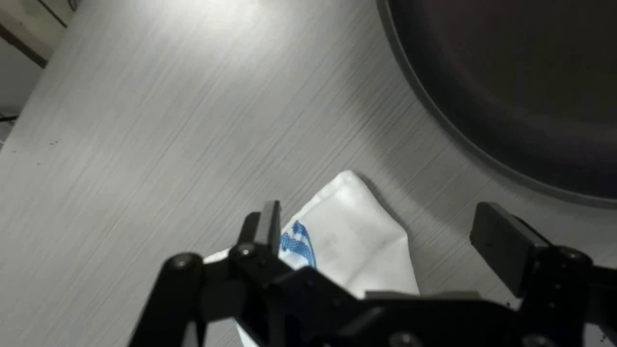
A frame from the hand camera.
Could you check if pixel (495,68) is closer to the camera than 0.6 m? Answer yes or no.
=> Yes
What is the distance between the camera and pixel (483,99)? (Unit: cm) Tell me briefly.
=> From where the picture was taken, pixel (483,99) is about 24.4 cm away.
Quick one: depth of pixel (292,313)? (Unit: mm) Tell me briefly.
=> Looking through the camera, pixel (292,313) is about 91 mm away.
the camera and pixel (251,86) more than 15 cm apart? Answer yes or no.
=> Yes
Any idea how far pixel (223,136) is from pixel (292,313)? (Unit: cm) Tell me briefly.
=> Between pixel (223,136) and pixel (292,313), the distance is 20.4 cm.
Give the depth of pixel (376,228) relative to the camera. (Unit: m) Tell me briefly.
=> Seen from the camera, pixel (376,228) lies at a depth of 0.267 m.
